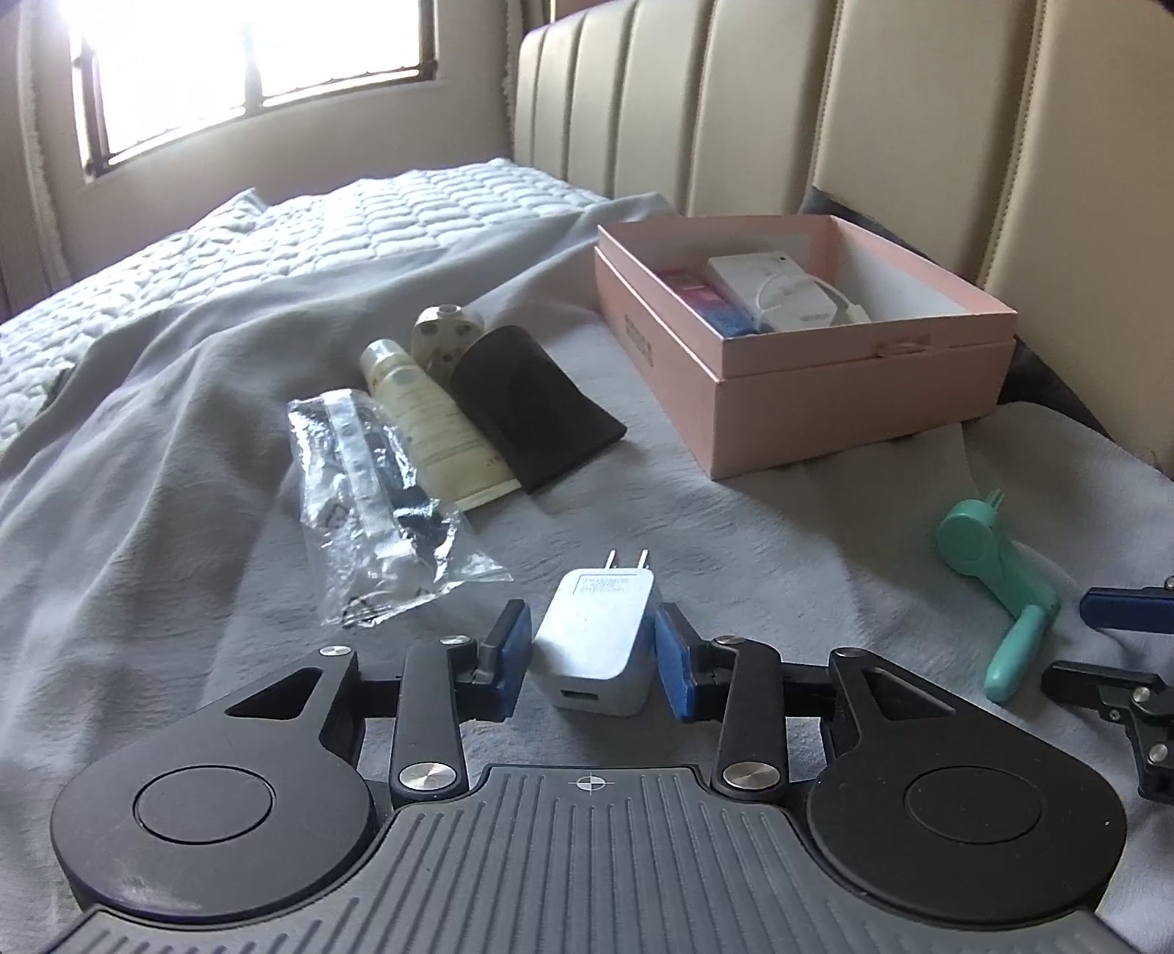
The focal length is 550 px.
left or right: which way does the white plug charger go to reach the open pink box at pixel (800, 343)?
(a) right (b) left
(a) right
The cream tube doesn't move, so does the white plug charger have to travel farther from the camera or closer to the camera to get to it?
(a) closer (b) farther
(b) farther
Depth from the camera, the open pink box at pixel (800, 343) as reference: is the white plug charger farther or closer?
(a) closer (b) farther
(a) closer
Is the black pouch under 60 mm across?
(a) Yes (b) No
(a) Yes
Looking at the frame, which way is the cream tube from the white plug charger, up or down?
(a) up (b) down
(a) up
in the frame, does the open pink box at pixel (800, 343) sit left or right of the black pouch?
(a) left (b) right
(b) right
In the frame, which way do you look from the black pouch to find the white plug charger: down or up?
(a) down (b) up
(a) down
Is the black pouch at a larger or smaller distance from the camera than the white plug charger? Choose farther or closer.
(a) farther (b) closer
(a) farther
